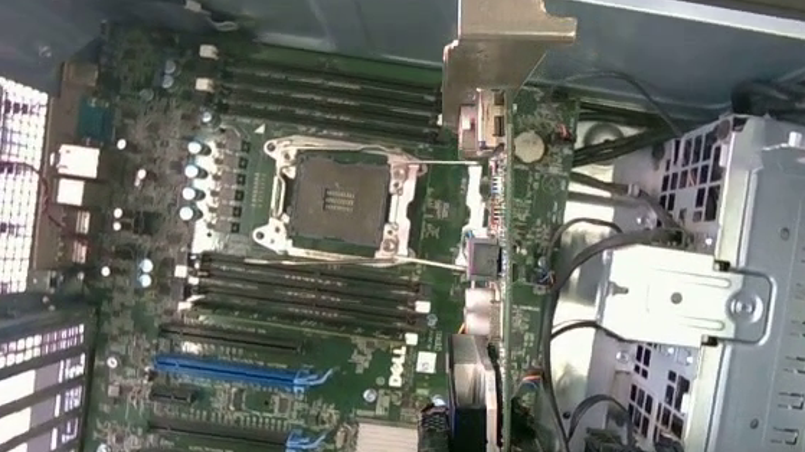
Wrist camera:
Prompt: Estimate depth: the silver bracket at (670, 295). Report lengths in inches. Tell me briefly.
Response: From the viewpoint of this photo, the silver bracket at (670, 295) is 11.3 in away.

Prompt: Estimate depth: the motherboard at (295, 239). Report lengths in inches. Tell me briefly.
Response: From the viewpoint of this photo, the motherboard at (295, 239) is 14.1 in away.

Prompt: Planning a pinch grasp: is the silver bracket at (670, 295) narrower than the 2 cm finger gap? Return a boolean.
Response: false

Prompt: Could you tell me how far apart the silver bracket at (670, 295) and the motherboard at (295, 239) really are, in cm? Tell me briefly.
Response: The 3D distance between the silver bracket at (670, 295) and the motherboard at (295, 239) comes to 22.4 cm.

